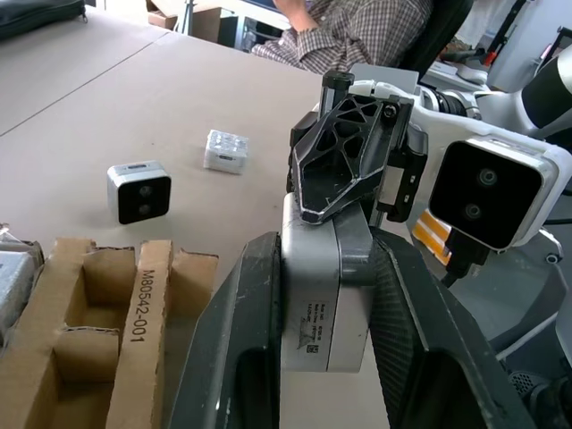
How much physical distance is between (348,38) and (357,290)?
36.01 inches

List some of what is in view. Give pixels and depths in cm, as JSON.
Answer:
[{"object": "cardboard divider tray", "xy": [149, 288], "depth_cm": 17.9}]

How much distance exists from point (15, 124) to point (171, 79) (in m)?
0.21

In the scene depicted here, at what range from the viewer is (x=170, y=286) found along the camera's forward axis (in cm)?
19.8

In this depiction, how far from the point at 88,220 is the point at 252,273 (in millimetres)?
220

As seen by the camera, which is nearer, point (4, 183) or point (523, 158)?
point (523, 158)

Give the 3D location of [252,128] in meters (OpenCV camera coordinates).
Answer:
(-0.041, -0.107, 0.423)

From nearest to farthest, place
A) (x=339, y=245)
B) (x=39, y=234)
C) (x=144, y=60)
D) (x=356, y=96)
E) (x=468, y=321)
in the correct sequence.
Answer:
1. (x=468, y=321)
2. (x=339, y=245)
3. (x=356, y=96)
4. (x=39, y=234)
5. (x=144, y=60)

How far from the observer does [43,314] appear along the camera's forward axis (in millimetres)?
156

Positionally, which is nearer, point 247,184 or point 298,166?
point 298,166

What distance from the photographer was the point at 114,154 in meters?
0.32

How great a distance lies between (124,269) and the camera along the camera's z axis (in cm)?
18.7

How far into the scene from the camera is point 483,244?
161mm

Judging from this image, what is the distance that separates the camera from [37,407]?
0.440 ft

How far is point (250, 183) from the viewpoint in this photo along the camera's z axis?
33.8 cm

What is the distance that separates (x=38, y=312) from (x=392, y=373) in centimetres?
15.9

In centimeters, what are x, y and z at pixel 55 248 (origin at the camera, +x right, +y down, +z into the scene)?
(-12.3, 1.6, 18.5)

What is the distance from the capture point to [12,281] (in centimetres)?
15.2
